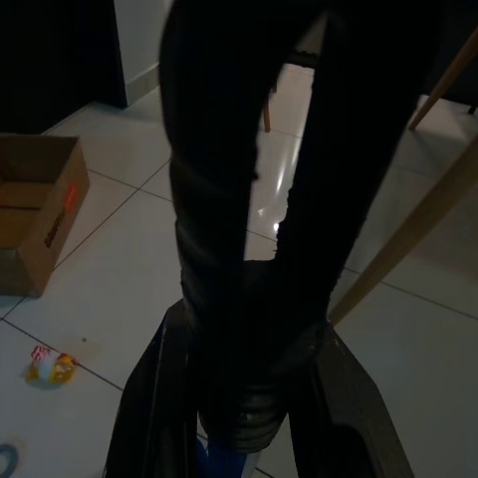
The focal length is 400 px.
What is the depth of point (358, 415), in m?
0.067
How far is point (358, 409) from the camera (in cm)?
6.8
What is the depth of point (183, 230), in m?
0.063
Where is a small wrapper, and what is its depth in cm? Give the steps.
Pixel: (54, 367)
Edges: (32, 362), (74, 370)
Size in pixels = √((74 - 32)² + (370 - 362)²) = 43 px
Physical size ≈ 8.7 cm
Distance from the camera = focal length × physical size / size in pixels = 400 × 8.7 / 43 = 80.9 cm
